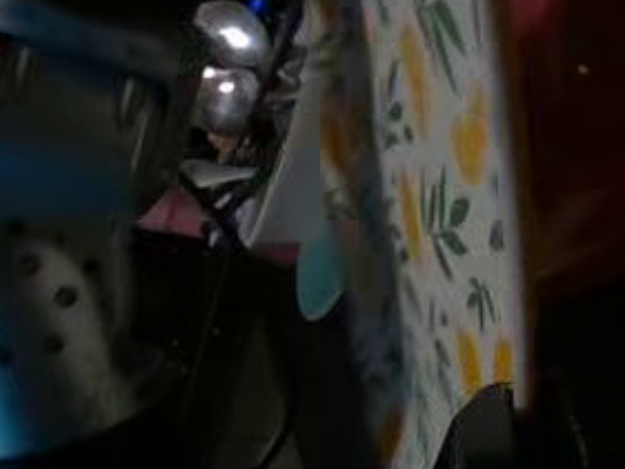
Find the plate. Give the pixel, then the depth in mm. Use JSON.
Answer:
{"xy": [430, 183], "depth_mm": 165}

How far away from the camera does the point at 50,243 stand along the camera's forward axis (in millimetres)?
245

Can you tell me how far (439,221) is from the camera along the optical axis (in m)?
0.161

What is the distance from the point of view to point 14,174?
0.240 metres

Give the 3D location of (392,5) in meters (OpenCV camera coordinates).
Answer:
(0.016, -0.047, 0.182)

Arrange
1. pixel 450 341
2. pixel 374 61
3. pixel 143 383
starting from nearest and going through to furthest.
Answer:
pixel 450 341
pixel 374 61
pixel 143 383

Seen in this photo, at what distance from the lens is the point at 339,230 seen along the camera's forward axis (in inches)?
10.36

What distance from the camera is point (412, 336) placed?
7.60 inches

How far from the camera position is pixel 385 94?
0.195m

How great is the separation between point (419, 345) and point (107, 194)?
10.4cm

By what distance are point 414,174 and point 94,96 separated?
3.98 inches

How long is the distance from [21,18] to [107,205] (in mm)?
51

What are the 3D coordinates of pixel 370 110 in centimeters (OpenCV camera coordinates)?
(1.4, -3.1, 21.5)

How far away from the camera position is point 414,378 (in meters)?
0.194

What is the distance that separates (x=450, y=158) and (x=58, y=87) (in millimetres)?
128

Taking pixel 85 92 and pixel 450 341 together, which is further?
pixel 85 92

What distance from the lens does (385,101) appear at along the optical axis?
7.73 inches

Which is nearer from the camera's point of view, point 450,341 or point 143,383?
point 450,341
